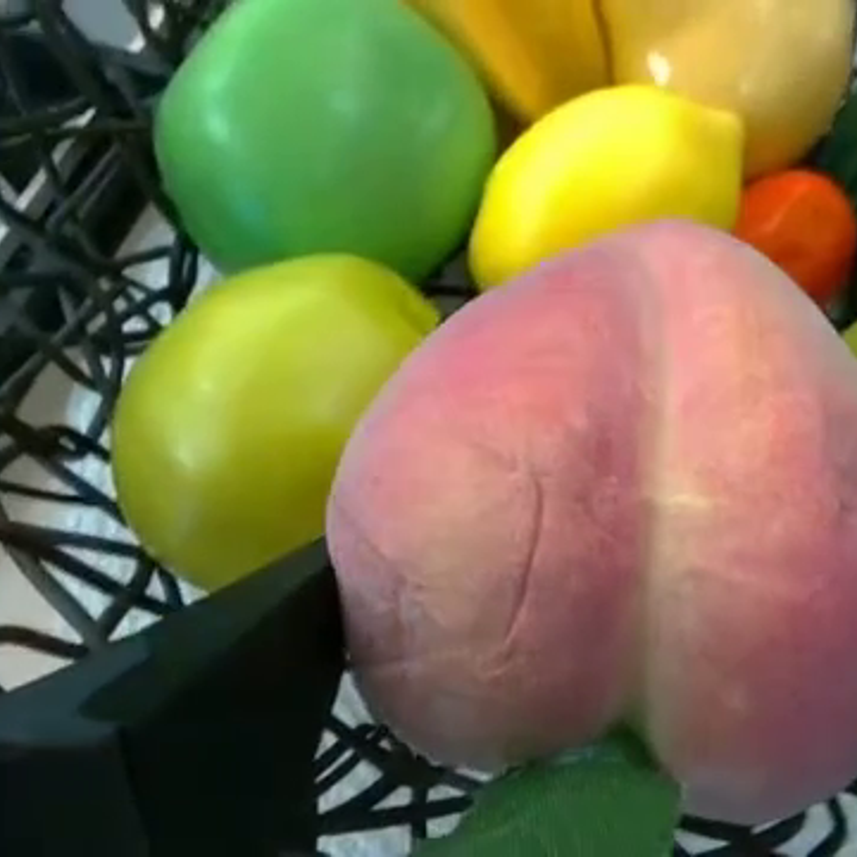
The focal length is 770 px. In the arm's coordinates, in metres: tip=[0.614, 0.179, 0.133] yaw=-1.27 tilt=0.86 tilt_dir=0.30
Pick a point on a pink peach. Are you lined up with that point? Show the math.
Pink peach: pixel (648, 513)
Spot straight below the gripper: (618, 570)
Error right in the image ≈ 0.000 m
Error up in the image ≈ -0.004 m
Image right, in the arm's axes = (cos(yaw), sin(yaw)) = (cos(-1.27), sin(-1.27)) = (0.296, -0.955)
Image up, in the arm's axes = (-sin(yaw), cos(yaw)) = (0.955, 0.296)
Move = error right × image right + error up × image up = 0.000 × (0.296, -0.955) + (-0.004) × (0.955, 0.296) = (-0.004, -0.001) m
New position = tip + move = (0.614, 0.179) + (-0.004, -0.001) = (0.610, 0.178) m
Distance to move = √((-0.004)² + (-0.001)²) = 0.004 m
Lined up (within 0.02 m)? 0.004 < 0.02, so yes
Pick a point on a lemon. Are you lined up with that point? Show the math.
Lemon: pixel (601, 172)
Spot straight below the gripper: (618, 570)
Error right in the image ≈ 0.001 m
Error up in the image ≈ 0.091 m
Image right, in the arm's axes = (cos(yaw), sin(yaw)) = (cos(-1.27), sin(-1.27)) = (0.296, -0.955)
Image up, in the arm's axes = (-sin(yaw), cos(yaw)) = (0.955, 0.296)
Move = error right × image right + error up × image up = 0.001 × (0.296, -0.955) + 0.091 × (0.955, 0.296) = (0.087, 0.026) m
New position = tip + move = (0.614, 0.179) + (0.087, 0.026) = (0.701, 0.205) m
Distance to move = √(0.087² + 0.026²) = 0.091 m
Lined up (within 0.02 m)? 0.091 ≥ 0.02, so no
